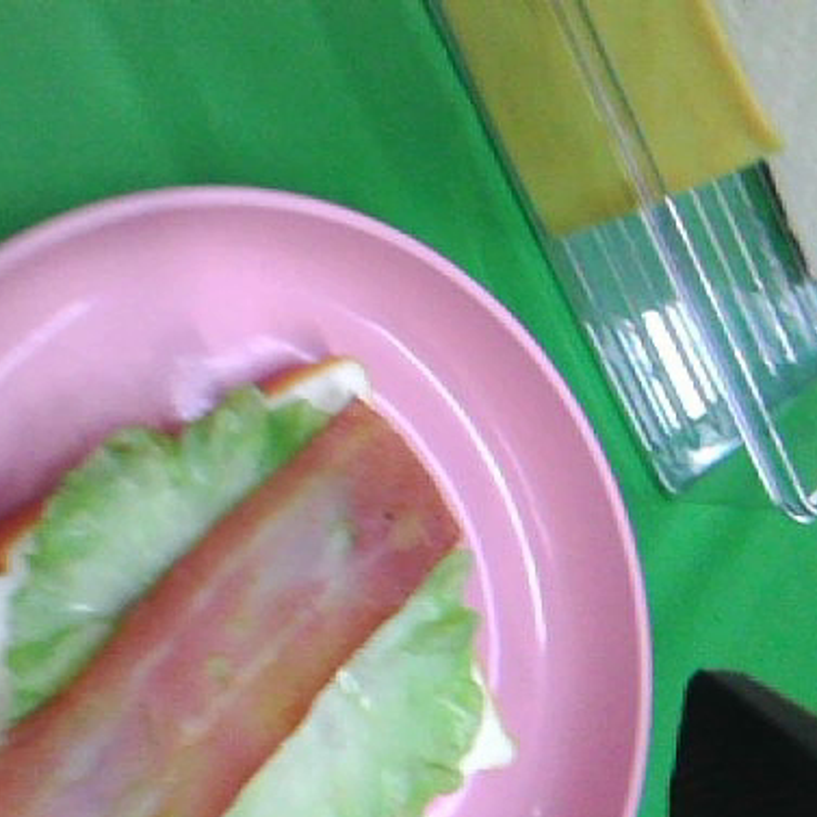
Q: in the end effector's frame, how should the end effector translate to align with the pink plate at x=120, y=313? -> 32 mm left; 21 mm up
how much sideways and how much vertical for the gripper to target the strip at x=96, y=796 -> 33 mm left; 60 mm down
tcp to the strip along the approach axis, how far -> 71 mm
Is the pink plate beyond where the jaws end up after a 200 mm advance along their pointing direction? -> no
